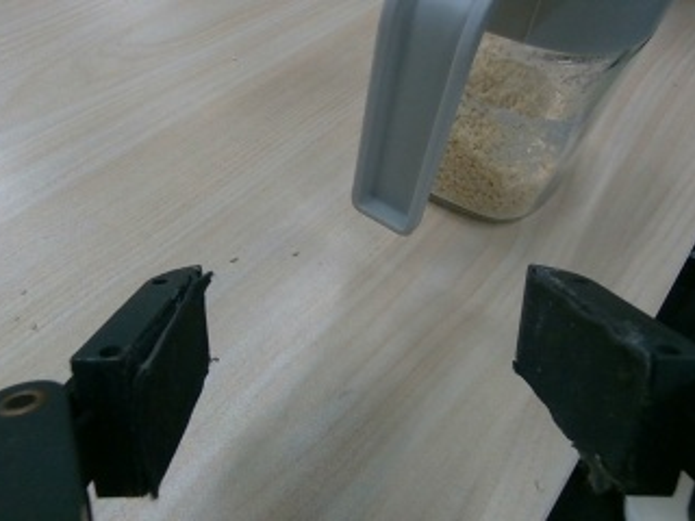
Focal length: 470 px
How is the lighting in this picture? The lighting is soft and rather dim, with faint shadows on the surface.
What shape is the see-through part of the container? Roughly cylindrical
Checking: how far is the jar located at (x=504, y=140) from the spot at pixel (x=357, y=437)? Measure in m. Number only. 0.098
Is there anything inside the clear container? Yes, pale grains
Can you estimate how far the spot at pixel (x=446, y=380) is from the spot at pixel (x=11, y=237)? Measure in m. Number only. 0.153
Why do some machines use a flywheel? A flywheel stores rotational energy and helps keep a machine's speed steady.
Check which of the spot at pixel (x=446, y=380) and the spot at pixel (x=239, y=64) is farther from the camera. spot at pixel (x=239, y=64)
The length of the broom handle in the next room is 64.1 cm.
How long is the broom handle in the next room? 64.1 cm
